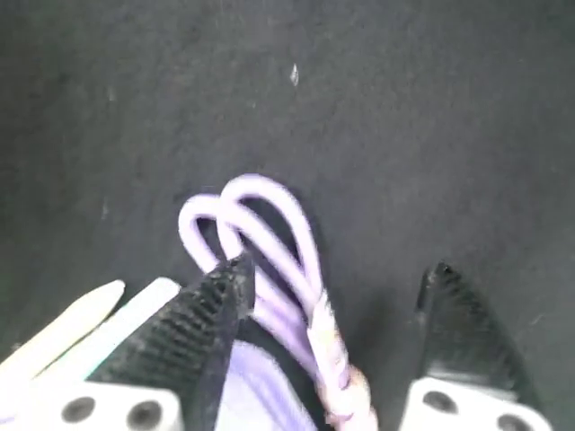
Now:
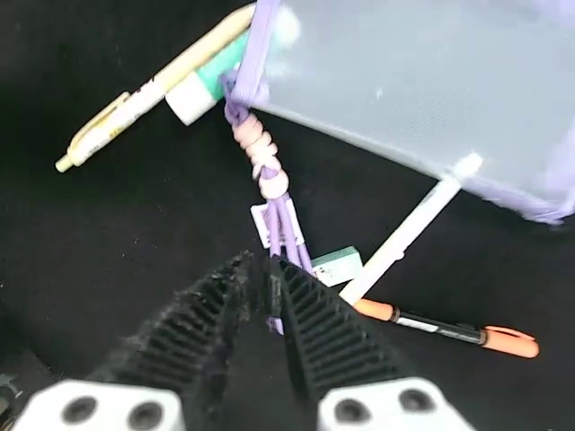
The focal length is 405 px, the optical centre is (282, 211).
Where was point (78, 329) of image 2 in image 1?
out of view
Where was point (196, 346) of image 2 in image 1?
on the gripper
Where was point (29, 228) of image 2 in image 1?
out of view
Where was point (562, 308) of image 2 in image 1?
out of view
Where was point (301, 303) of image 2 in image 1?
on the gripper
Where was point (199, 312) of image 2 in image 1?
on the gripper
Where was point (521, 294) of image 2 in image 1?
out of view
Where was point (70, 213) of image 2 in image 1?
out of view
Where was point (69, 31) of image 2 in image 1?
out of view
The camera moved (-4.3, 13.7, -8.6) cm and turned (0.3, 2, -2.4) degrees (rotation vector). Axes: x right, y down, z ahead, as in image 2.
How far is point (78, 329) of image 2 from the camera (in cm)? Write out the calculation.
Match in image 1: out of view, so can't triangulate
Estimated depth ≈ 26.3 cm
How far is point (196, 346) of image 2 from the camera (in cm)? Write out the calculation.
Match in image 1: it moves with the camera, so can't triangulate
Estimated depth ≈ 9.3 cm
